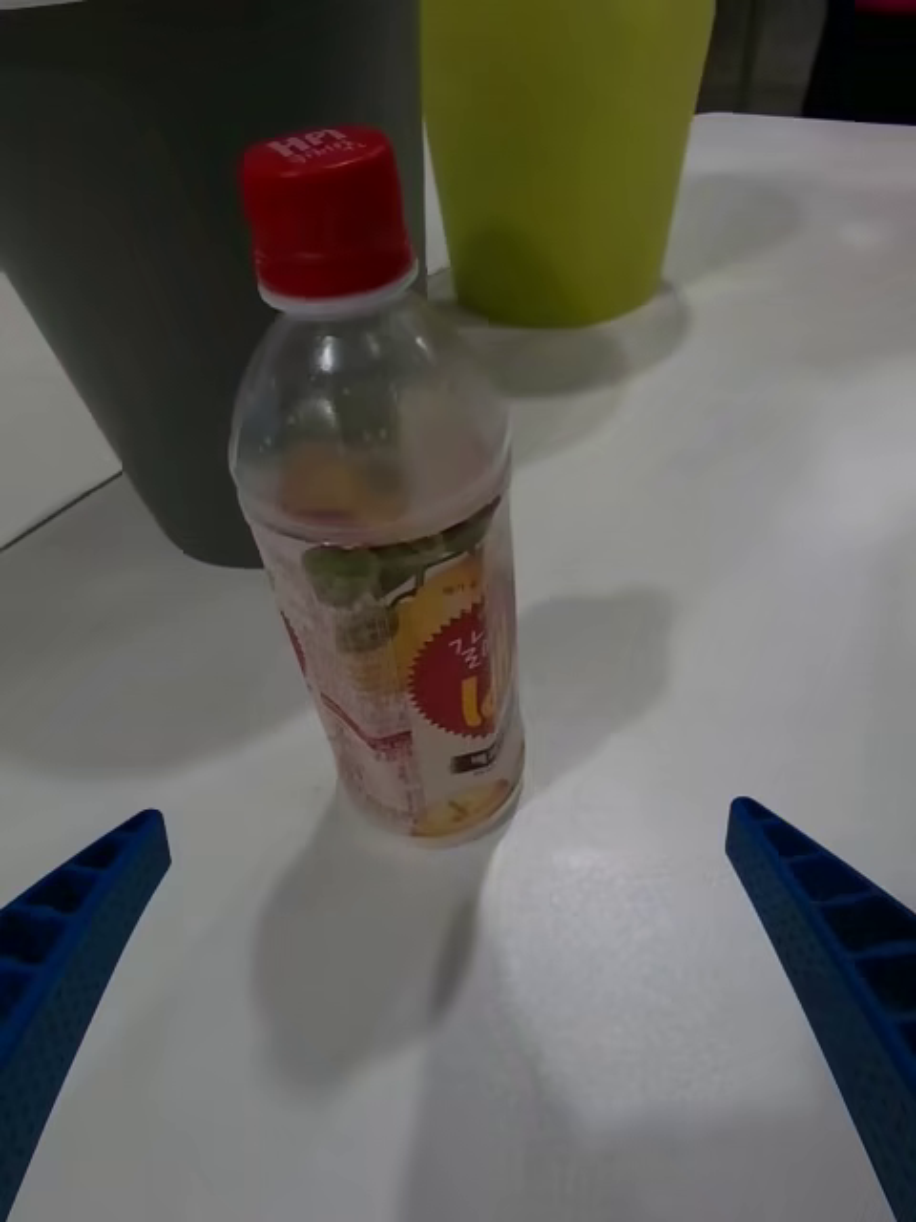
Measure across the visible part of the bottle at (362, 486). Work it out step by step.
Physical span: about 6.2 cm
Edge pixels: (238, 492), (509, 479)
Apparent span = sqrt((509 - 238)^2 + (492 - 479)^2) = 271 px
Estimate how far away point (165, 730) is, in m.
0.31
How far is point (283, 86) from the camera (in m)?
0.23
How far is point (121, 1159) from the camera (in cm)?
21.0
